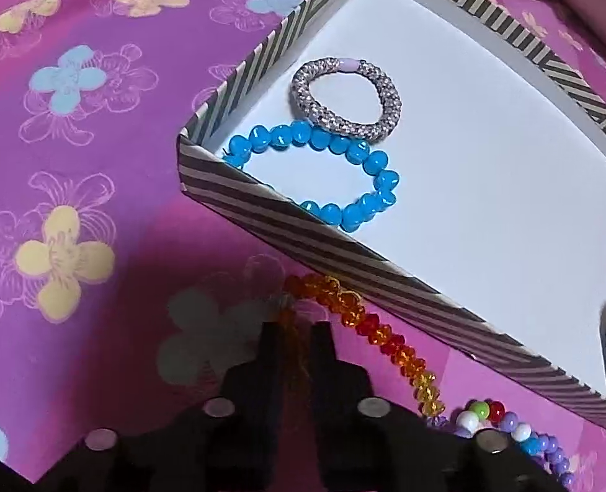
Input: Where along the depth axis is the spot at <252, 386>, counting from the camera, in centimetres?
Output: The camera sees the spot at <252, 386> at a depth of 8.7 cm.
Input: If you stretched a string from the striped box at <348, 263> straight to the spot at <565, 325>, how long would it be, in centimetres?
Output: Straight-line distance, the striped box at <348, 263> to the spot at <565, 325>: 14.8 cm.
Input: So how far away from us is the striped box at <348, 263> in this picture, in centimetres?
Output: The estimated depth of the striped box at <348, 263> from the camera is 12.4 cm.
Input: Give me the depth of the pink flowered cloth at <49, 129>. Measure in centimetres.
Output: In this image, the depth of the pink flowered cloth at <49, 129> is roughly 13.1 cm.
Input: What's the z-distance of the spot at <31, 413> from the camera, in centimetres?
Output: The depth of the spot at <31, 413> is 9.8 cm.
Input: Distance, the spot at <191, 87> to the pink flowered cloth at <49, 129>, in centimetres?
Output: The real-world distance between the spot at <191, 87> and the pink flowered cloth at <49, 129> is approximately 6.7 cm.
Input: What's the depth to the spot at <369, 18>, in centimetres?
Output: Relative to the camera, the spot at <369, 18> sits at a depth of 20.8 cm.
